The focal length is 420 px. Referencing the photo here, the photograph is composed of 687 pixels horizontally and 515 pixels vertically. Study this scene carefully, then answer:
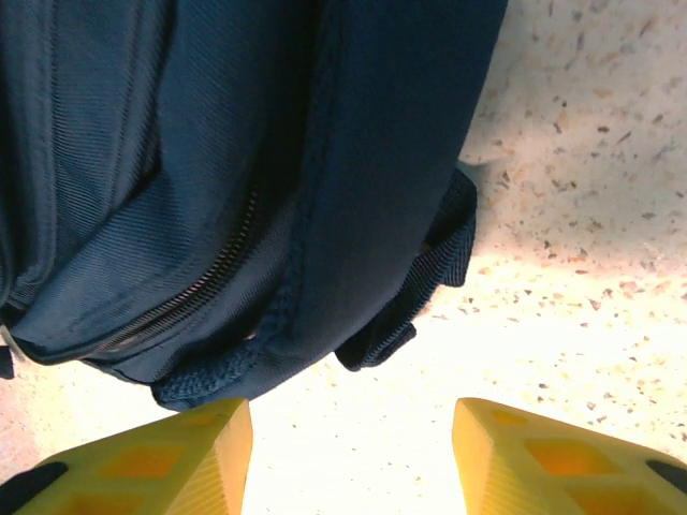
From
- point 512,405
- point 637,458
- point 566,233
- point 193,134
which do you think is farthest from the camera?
point 512,405

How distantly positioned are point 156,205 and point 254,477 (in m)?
0.181

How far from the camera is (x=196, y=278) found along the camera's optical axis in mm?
106

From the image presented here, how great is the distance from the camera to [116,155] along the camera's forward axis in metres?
0.099

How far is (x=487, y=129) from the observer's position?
0.362 feet

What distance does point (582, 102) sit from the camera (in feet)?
0.326

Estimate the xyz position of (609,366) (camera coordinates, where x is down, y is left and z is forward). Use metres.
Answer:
(0.030, -0.076, 0.120)

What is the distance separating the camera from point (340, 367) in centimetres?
16.7

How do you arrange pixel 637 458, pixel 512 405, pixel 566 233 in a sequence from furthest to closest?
pixel 512 405 → pixel 566 233 → pixel 637 458

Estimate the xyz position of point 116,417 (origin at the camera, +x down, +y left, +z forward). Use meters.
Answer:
(0.102, 0.149, 0.271)

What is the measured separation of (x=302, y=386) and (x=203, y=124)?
0.414 feet

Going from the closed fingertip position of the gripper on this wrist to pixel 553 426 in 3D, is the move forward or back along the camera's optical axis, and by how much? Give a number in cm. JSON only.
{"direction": "back", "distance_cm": 1.9}

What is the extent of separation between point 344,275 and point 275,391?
0.395 feet

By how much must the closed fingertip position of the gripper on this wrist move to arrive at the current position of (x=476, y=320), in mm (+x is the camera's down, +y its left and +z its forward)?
(-16, -40, 40)

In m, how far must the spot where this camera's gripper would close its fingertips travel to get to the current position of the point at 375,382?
0.071

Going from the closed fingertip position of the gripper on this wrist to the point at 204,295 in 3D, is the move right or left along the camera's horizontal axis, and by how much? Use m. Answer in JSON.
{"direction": "left", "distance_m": 0.038}

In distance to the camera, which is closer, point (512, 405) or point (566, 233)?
point (566, 233)

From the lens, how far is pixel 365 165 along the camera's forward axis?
0.080 m

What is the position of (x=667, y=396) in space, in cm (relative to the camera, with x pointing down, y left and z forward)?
(3.8, -9.0, 11.7)

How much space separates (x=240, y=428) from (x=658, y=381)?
0.371 ft

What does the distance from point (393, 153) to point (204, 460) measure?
63mm

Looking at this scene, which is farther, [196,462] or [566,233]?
[566,233]

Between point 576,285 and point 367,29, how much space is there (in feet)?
0.289

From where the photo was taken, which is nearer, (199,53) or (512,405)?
(199,53)

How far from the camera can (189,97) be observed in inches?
3.27

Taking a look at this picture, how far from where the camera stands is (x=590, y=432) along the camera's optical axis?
2.82 inches

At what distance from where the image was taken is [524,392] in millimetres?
136
